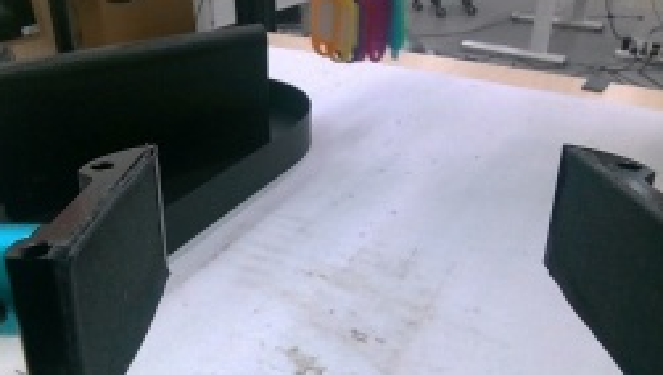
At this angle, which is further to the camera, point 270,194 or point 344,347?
point 270,194

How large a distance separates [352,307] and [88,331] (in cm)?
22.2

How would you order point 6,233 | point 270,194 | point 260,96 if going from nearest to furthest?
point 6,233
point 270,194
point 260,96

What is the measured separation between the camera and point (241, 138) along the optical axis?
1.378 ft

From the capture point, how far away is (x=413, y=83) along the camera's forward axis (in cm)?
57.1

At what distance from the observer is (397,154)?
1.425 ft

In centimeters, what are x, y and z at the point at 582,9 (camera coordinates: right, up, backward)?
(145.1, 103.7, -336.0)

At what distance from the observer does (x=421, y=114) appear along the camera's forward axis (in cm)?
50.3

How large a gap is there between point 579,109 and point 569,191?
0.445 metres

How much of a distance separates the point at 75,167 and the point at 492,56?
2.820m

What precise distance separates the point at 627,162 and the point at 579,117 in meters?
0.429

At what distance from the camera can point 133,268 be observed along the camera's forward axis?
0.088m

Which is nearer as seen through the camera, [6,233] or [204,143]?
[6,233]

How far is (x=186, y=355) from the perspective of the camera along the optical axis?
25.7 centimetres

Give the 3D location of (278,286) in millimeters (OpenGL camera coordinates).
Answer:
(-28, -51, -299)

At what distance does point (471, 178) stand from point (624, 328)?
320 mm

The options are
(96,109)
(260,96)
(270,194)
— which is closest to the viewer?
(96,109)

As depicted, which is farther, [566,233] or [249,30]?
[249,30]

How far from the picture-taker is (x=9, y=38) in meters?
2.509

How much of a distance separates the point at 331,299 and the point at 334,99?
0.278 m

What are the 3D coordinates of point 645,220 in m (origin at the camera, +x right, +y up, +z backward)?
(0.045, -0.005, -0.083)

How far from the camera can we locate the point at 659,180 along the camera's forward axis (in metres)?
0.401

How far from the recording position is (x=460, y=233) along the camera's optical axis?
13.48 inches
